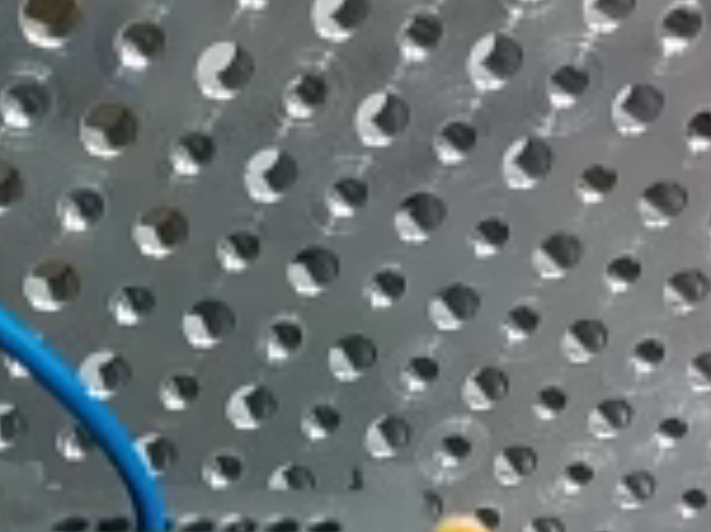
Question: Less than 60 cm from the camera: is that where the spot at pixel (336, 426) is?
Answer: yes

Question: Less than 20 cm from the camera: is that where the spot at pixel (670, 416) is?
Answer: no

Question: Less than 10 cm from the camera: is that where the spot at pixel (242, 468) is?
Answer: no

